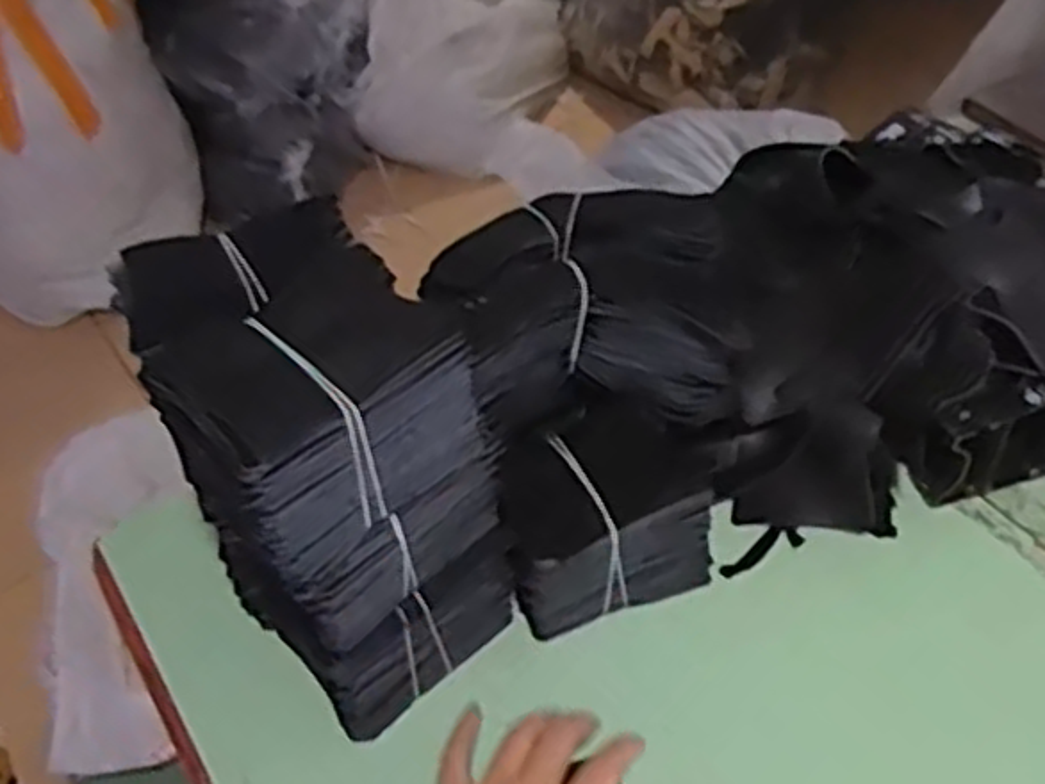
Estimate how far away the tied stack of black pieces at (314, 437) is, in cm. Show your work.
Opposite edges: (165, 239), (385, 731)
True size ~ 30.7 cm
Apparent size = sqrt((385 - 165)**2 + (731 - 239)**2) = 539 px
Focal length ~ 1060 px
Depth = focal length * true size / apparent size = 1060 * 30.7 / 539 = 60.4 cm
